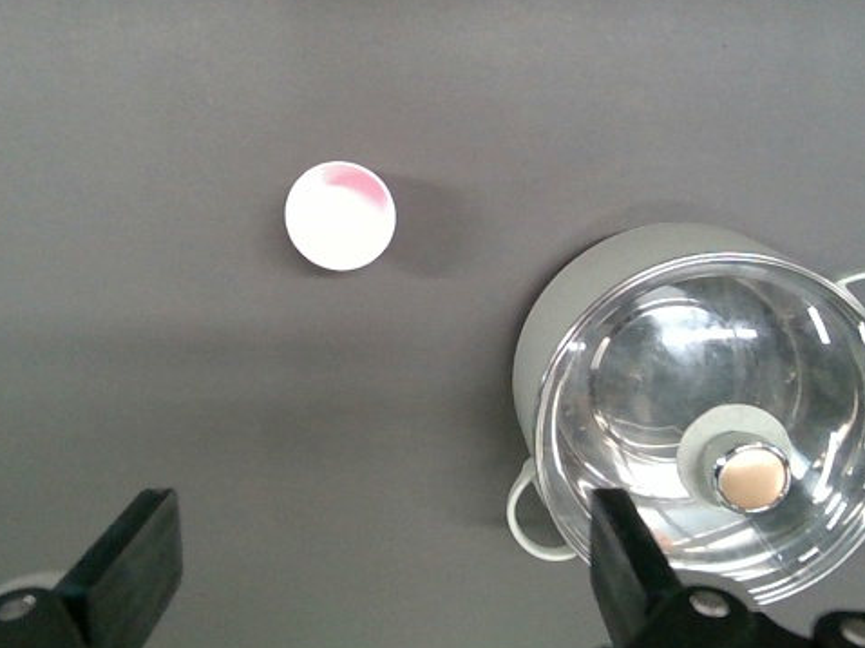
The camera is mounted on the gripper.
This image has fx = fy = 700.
Prompt: Width of the round knob at column 751, row 473 please. (in cm) Round it.
Response: about 4 centimeters

Prompt: Let me know the depth of the round knob at column 751, row 473. (in cm) Round it.
Response: about 40 centimeters

